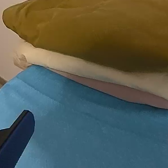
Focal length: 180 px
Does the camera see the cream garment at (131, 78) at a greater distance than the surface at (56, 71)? no
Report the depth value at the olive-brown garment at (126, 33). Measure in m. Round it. 0.21 metres
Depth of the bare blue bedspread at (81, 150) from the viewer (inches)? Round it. 8 inches
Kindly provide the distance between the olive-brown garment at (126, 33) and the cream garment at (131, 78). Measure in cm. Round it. 6 centimetres
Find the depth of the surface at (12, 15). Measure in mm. 327 millimetres
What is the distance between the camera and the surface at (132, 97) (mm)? 247 millimetres
